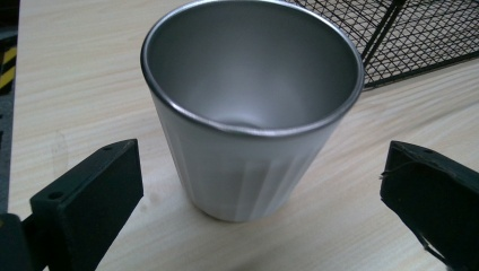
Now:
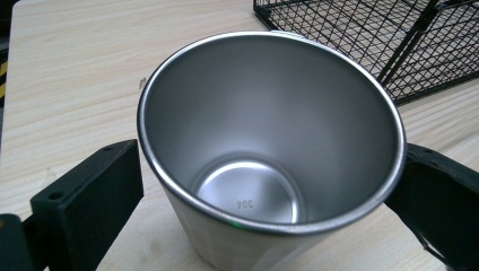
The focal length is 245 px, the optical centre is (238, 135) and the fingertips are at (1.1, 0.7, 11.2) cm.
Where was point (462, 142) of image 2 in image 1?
[444, 117]
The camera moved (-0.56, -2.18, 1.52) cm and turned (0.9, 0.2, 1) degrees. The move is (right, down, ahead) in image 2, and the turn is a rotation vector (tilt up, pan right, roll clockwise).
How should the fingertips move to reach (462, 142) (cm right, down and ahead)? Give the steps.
In image 1: (444, 117)
Lens distortion: small
Without the rotation = (444, 117) rotated by (-0.9, -0.2, -1) degrees = (442, 117)
Disparity in y = 117 - 142 = -25 px
Pixels from centre = 117 - 135 = -18 px
Depth = (focal length * move down - pixels from centre * move ahead) / disparity = (245 * (-2.18) - (-18) * 1.52) / (-25) = (-534.1 - (-27.36)) / (-25) = -506.74 / (-25) = 20.3 cm
Right of the camera ~ 18.8 cm
Down from the camera ~ 0.7 cm
Offset = (right, down, depth) - fingertips = (18.8, 0.7, 20.3) - (1.1, 0.7, 11.2) = (17.7, 0.0, 9.1) cm
Would closing now pinch that exact spot? no
